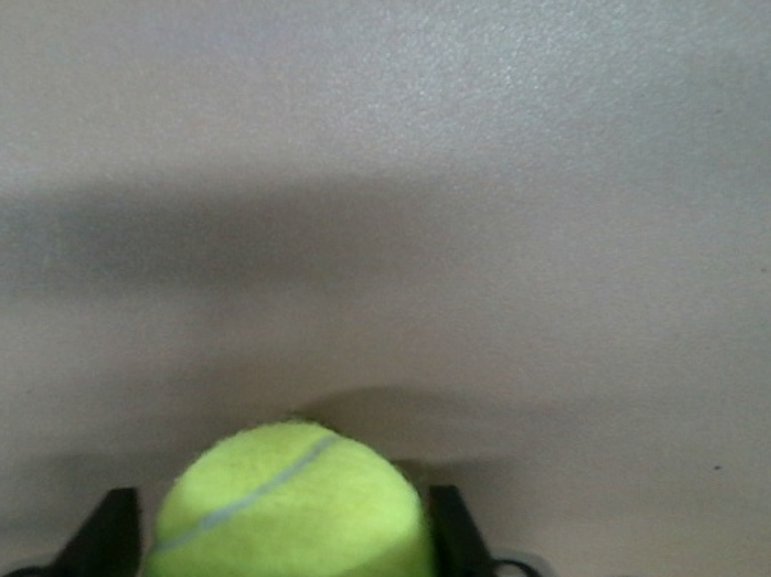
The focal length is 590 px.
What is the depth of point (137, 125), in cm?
14.5
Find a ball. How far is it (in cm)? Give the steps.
Location: (291, 553)
Edges: (156, 541), (430, 541)
Apparent size = 430 - 156 = 274 px
Actual size ≈ 5.9 cm
Distance = focal length × actual size / apparent size = 590 × 5.9 / 274 = 12.7 cm
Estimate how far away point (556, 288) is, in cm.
15.0
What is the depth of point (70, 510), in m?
0.17
